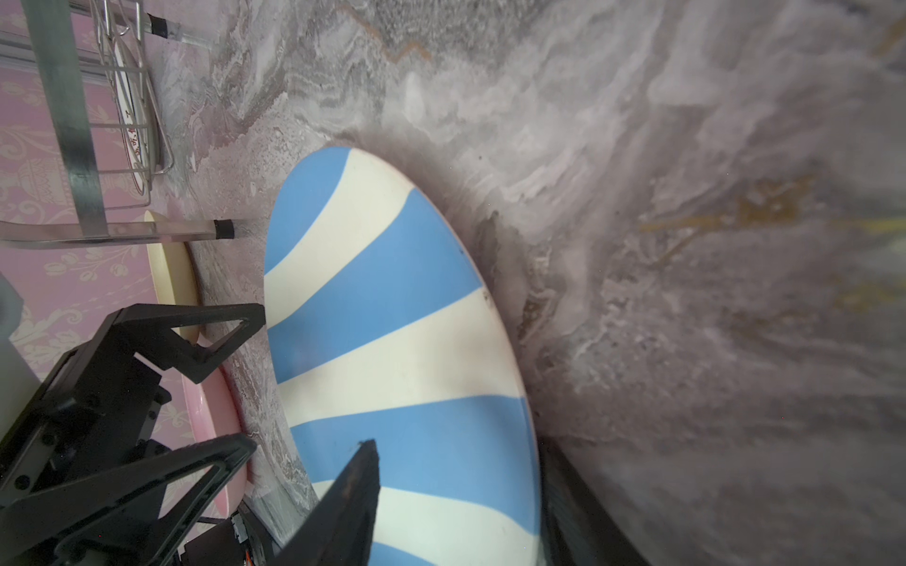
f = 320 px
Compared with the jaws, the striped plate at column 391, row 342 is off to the left.
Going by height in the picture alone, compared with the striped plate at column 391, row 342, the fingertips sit lower.
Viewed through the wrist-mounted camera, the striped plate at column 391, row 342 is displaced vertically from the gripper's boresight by 8mm up.
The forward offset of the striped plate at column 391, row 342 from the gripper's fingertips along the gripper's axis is 43mm.
